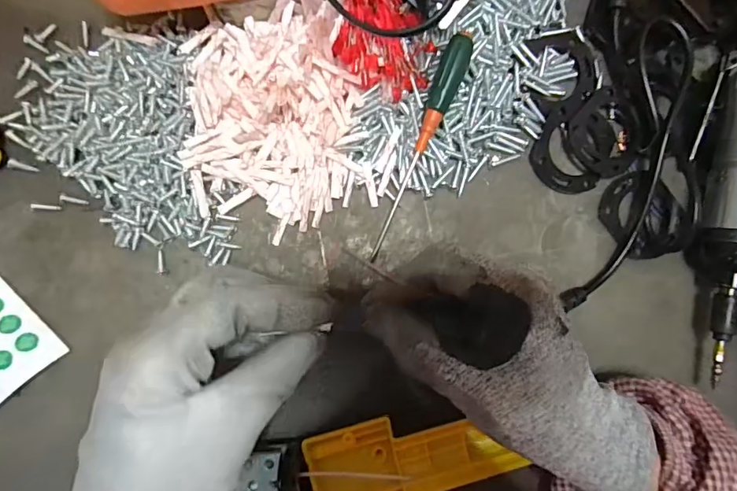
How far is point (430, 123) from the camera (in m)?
0.269
